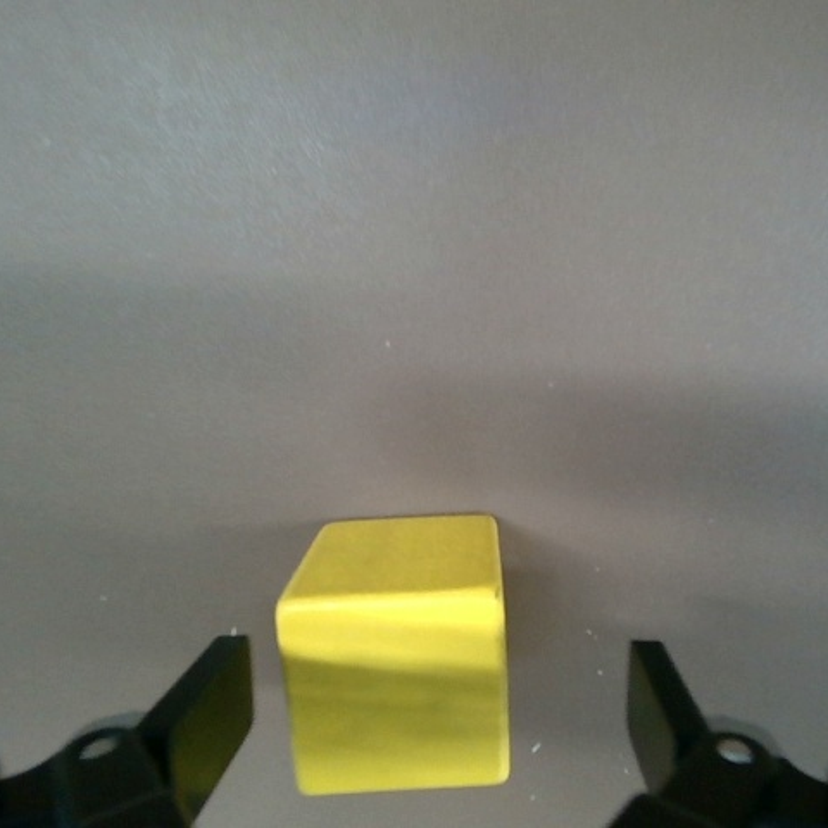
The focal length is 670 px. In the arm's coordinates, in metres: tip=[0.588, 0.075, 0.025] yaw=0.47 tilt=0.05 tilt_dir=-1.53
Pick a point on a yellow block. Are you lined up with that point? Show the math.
Yellow block: at (395, 673)
Spot straight below the gripper: (446, 659)
Offset right in the picture ≈ -0.010 m
Offset up in the picture ≈ 0.006 m (measured parallel to the ground, though from here the point appears below the landing spot)
Picture right, in the arm's axes = (cos(yaw), sin(yaw)) = (cos(0.47), sin(0.47)) = (0.892, 0.453)
Picture up, in the arm's axes = (-sin(yaw), cos(yaw)) = (-0.453, 0.892)
Move = offset right * picture right + offset up * picture up = -0.010 * (0.892, 0.453) + 0.006 * (-0.453, 0.892) = (-0.012, 0.001) m
Goal = tip + move = (0.588, 0.075) + (-0.012, 0.001) = (0.576, 0.076) m
Length of the move = sqrt((-0.012)^2 + 0.001^2) = 0.012 m
Lined up (within 0.02 m)? 0.012 < 0.02, so yes
